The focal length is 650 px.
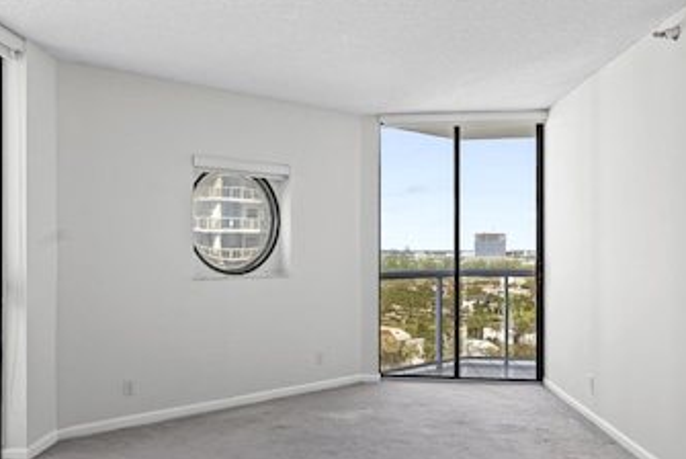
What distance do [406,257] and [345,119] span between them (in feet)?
4.30

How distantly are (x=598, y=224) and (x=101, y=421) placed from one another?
3438mm

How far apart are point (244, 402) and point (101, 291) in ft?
4.58

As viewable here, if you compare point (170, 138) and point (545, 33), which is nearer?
point (545, 33)

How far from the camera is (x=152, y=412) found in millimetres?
4214

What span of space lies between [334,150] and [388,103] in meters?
0.59

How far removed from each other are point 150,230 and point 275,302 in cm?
118

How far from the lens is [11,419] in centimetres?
339

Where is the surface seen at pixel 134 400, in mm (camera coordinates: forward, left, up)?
(4145, 1390, -1132)

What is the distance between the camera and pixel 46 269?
12.1 feet

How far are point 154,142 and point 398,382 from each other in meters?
2.88

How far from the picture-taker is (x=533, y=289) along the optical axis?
5711 millimetres

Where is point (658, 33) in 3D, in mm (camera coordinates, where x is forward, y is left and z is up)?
(3327, -1523, 952)

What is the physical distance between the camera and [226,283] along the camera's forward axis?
4.68m

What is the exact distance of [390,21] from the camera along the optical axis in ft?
10.9

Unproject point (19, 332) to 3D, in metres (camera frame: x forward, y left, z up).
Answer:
(3.42, 1.79, -0.57)

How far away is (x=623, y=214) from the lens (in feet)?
12.9

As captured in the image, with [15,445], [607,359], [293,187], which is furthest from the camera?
[293,187]

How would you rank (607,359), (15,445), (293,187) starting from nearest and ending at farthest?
(15,445) → (607,359) → (293,187)

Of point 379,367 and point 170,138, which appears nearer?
point 170,138

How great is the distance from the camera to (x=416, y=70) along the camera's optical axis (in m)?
4.24

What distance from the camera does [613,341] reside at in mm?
4090

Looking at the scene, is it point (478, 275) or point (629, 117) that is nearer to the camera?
point (629, 117)
